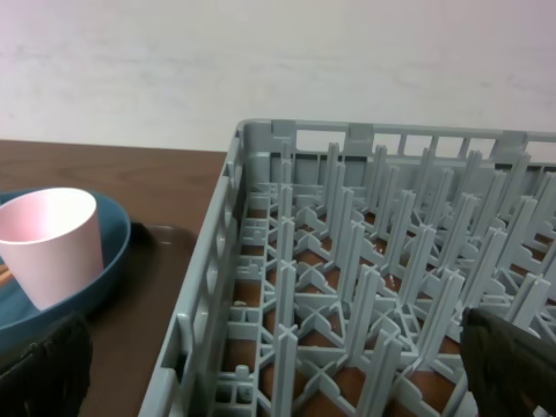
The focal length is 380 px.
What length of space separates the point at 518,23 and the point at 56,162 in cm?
67.5

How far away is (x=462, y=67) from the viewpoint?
0.525 metres

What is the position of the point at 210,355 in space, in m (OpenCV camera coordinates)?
(-0.043, 0.093, 0.238)

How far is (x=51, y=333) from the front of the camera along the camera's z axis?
0.081 meters

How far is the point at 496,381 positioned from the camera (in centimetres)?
7.7

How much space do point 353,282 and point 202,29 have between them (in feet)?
1.331

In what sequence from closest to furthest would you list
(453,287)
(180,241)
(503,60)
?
(453,287)
(180,241)
(503,60)

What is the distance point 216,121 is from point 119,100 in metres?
0.153

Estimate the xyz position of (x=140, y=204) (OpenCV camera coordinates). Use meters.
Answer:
(-0.171, -0.005, 0.463)

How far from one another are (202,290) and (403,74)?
1.484ft

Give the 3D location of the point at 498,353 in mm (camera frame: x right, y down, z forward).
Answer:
(45, 30, 77)

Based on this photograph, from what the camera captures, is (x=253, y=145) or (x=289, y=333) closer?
(x=289, y=333)

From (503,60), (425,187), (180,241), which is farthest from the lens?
(503,60)

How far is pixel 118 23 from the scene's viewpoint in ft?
1.702

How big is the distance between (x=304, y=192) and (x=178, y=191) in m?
0.167

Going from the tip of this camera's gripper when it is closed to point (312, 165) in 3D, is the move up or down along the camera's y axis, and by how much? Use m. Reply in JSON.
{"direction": "up", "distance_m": 0.087}

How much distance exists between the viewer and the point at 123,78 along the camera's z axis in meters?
0.557

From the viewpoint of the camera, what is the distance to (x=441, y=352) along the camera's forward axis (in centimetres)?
29.1

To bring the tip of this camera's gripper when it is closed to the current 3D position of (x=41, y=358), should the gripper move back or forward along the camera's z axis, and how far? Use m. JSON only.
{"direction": "back", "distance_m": 0.019}

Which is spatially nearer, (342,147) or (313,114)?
(342,147)

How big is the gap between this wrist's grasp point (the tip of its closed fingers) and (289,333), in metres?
0.114

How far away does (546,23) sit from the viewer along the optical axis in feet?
1.621

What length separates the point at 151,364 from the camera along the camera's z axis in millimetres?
275

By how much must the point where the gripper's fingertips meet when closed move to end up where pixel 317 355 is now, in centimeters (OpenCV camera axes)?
(3.1, 7.1, 17.6)

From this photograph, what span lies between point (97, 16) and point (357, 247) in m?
0.483

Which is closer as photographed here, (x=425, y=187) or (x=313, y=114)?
(x=425, y=187)

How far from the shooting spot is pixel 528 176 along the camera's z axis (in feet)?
1.452
